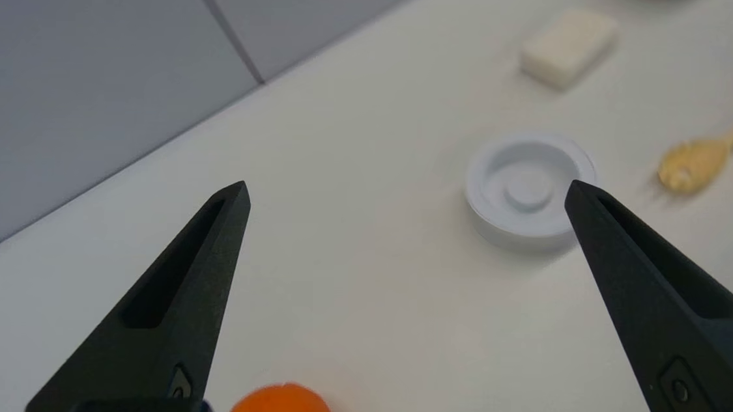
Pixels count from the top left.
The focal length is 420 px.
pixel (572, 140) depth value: 39.2 centimeters
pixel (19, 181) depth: 51.9 centimeters
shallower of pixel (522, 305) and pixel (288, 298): Pixel (522, 305)
